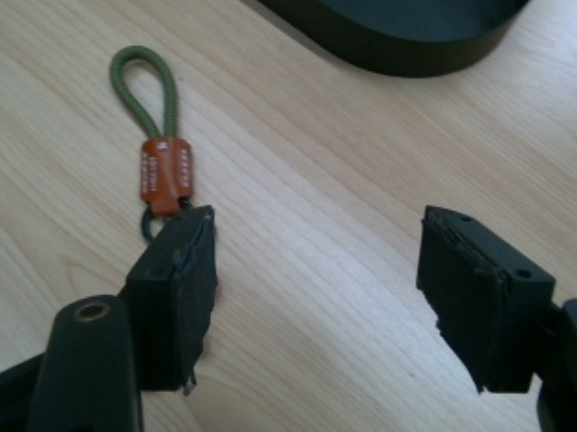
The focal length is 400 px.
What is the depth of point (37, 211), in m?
0.198
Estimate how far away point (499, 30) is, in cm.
21.4
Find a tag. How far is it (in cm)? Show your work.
Location: (165, 152)
Opposite edges: (141, 176), (191, 176)
Size in pixels = 191 − 141 = 50 px
Physical size ≈ 2.4 cm
Distance = focal length × physical size / size in pixels = 400 × 2.4 / 50 = 19.2 cm
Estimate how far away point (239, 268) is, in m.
0.191
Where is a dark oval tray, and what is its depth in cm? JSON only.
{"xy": [376, 37], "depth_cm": 21.0}
